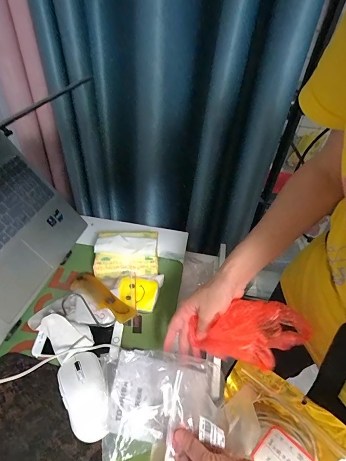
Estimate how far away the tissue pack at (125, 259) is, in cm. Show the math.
Endpoints: (94, 257), (157, 257)
True span ≈ 12.6 cm
Span in the image = 157 − 94 = 63 px
Focal length ≈ 280 px
Depth = focal length × true span ÷ span in the image = 280 × 12.6 ÷ 63 = 56.0 cm
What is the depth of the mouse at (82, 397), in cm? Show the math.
Endpoints: (75, 354), (97, 441)
True span ≈ 12.6 cm
Span in the image = √((97 − 75)² + (441 − 354)²) = 90 px
Depth = focal length × true span ÷ span in the image = 280 × 12.6 ÷ 90 = 39.2 cm
